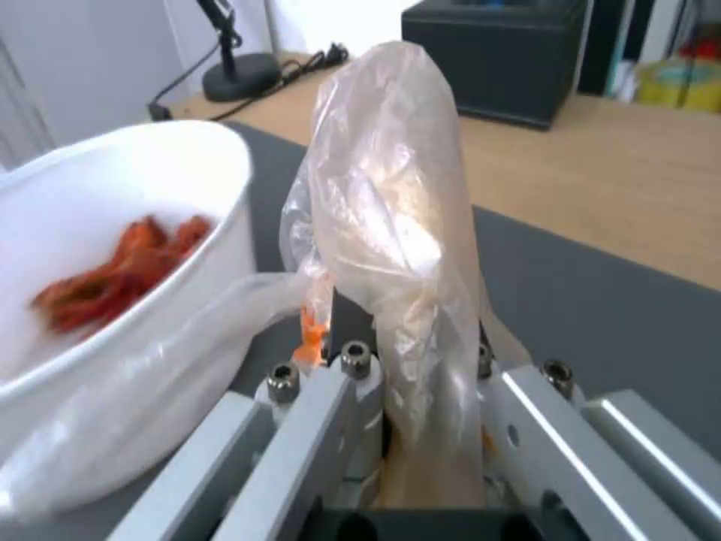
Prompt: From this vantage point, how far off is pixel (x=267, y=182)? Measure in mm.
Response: 455 millimetres

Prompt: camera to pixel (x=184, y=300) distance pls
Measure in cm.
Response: 18.8 centimetres

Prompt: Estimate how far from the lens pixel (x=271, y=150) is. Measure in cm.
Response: 51.1 centimetres

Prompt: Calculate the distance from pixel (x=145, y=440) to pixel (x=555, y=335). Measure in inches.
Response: 10.9 inches

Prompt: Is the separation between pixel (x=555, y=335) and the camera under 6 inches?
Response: no

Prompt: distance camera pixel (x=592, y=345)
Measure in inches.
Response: 10.3 inches

